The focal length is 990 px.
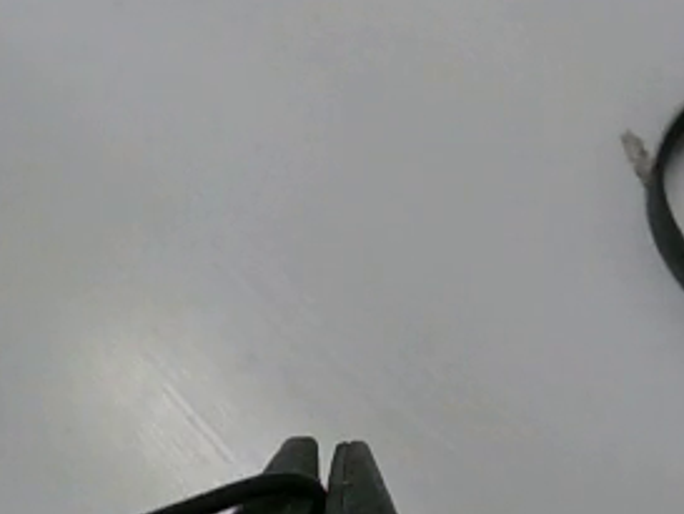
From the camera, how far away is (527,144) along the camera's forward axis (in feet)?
1.545

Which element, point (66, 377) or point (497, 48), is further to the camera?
point (497, 48)

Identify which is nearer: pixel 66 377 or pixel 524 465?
pixel 524 465

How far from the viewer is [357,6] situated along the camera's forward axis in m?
0.517

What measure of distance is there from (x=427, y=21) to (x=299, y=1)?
67mm

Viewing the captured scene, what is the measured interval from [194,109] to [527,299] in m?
0.188

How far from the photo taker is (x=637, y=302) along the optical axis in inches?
16.85

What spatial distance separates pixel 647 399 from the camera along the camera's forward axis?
40.6cm

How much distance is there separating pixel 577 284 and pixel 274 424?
0.481ft

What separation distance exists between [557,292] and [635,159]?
0.266ft

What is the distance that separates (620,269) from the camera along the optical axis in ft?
1.431

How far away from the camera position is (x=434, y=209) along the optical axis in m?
0.456

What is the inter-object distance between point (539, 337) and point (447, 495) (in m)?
0.081

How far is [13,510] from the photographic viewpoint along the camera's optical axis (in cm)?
39.9

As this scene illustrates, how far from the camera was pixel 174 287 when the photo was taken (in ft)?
1.458

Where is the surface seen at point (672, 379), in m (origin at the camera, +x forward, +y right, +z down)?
(0.410, 0.140, 0.052)

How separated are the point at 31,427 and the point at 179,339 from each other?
72mm

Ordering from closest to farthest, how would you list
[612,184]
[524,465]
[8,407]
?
[524,465] < [8,407] < [612,184]

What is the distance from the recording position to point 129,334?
434 millimetres

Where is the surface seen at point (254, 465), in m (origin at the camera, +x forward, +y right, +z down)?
(0.402, -0.036, 0.086)

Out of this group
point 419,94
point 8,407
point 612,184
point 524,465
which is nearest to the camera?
point 524,465

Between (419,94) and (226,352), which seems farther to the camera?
(419,94)

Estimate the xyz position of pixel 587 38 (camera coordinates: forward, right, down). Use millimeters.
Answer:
(499, 123, -108)
